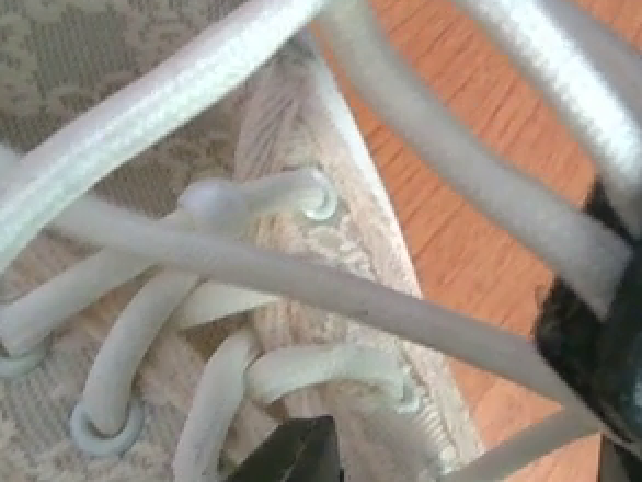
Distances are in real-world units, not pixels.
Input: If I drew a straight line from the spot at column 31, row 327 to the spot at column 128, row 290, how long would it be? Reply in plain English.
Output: Roughly 0.5 inches.
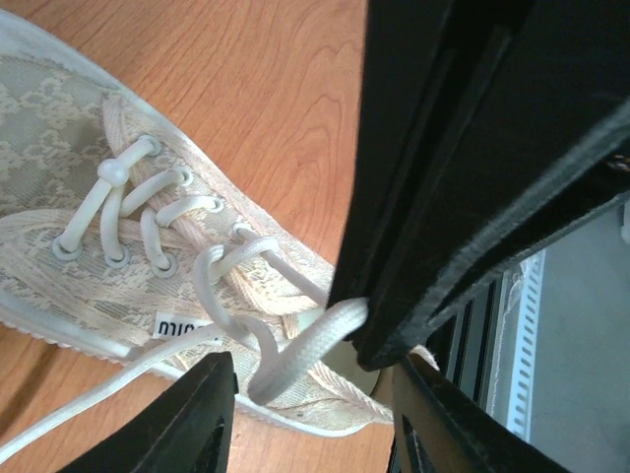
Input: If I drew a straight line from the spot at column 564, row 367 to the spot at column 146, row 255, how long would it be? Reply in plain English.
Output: Roughly 17.6 inches.
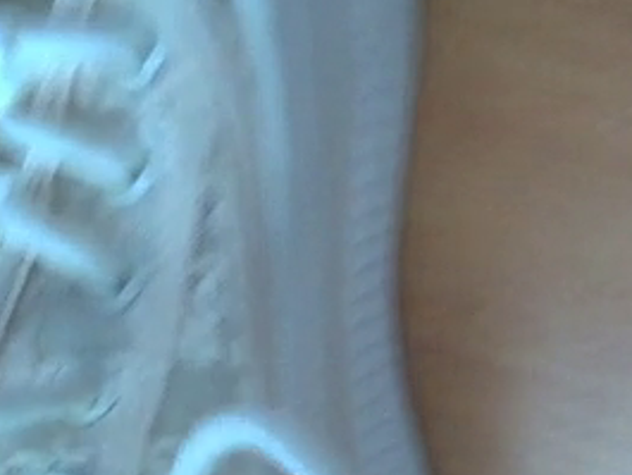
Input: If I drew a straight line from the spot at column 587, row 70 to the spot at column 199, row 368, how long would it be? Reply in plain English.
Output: Roughly 3.0 inches.
